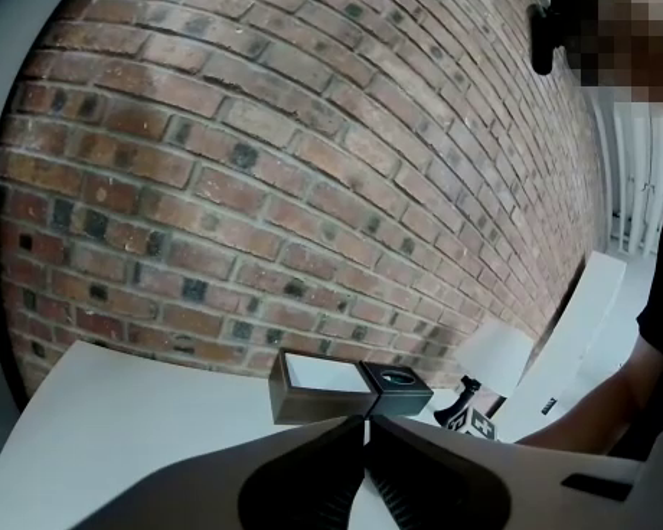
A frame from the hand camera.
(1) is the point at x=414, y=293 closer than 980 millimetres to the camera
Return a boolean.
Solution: True
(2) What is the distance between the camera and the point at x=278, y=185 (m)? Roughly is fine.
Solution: ~0.37 metres
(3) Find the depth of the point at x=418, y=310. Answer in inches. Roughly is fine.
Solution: ~22 inches
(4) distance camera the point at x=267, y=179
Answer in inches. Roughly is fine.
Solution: ~14 inches
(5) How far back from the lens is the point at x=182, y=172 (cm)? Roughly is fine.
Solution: ~32 centimetres
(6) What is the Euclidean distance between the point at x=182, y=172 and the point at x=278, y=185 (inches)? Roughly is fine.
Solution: ~6 inches
